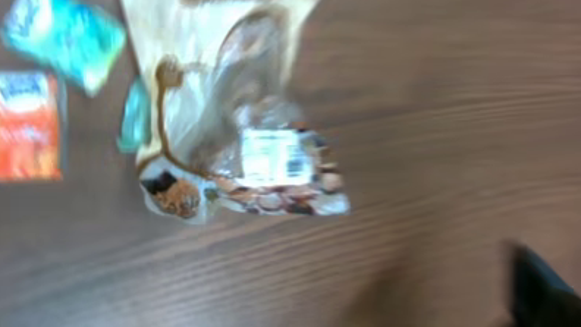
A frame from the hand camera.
How far apart are the point at x=128, y=167 and the point at x=575, y=27 in real space, point to point?
=> Around 0.468 m.
The point at x=569, y=167 or the point at x=104, y=291: which one is nearer the camera?
=> That's the point at x=104, y=291.
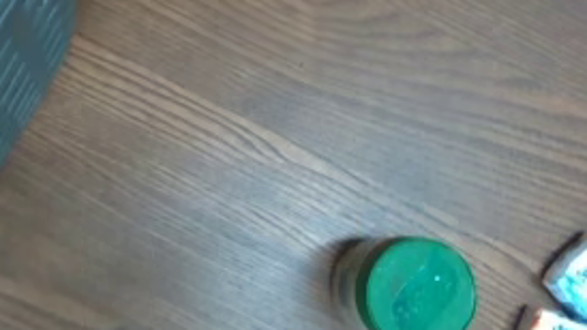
How far apart are the point at x=513, y=260 and the point at x=493, y=138 in real space, point to point?
=> Around 0.087 m.
